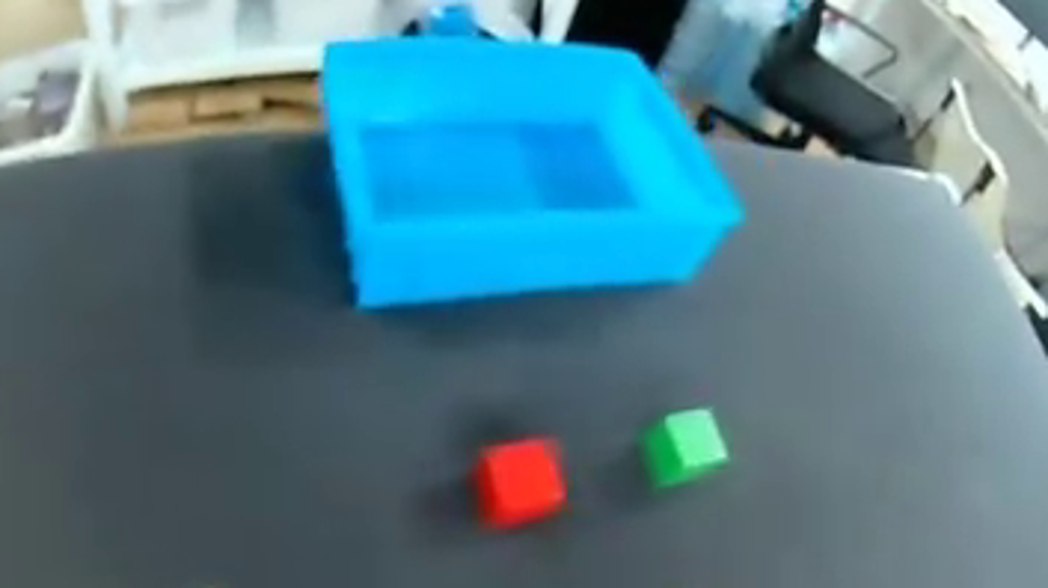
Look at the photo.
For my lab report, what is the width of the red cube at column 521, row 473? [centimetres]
3.9 centimeters
